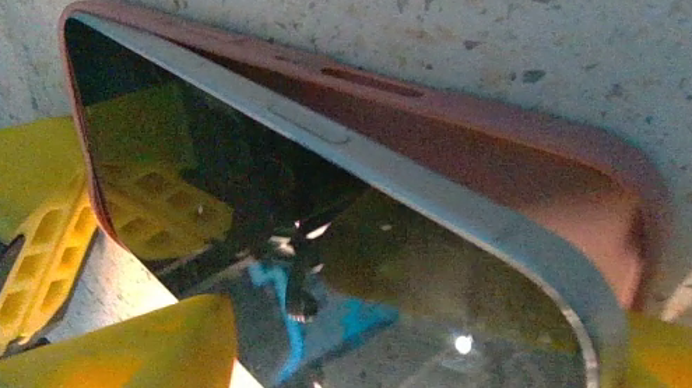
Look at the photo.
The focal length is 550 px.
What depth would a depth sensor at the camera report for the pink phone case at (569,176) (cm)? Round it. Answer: From the lens, the pink phone case is about 8 centimetres away.
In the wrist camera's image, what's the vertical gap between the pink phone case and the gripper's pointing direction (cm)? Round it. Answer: In the gripper frame, the vertical correction needed to align with the pink phone case is 3 centimetres up.
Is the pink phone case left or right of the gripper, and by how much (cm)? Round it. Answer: The side-to-side move that centers the gripper on the pink phone case is 3 centimetres to the right.
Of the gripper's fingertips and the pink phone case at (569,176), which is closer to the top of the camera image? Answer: The pink phone case at (569,176) is nearer the top of the camera image than the gripper's fingertips.
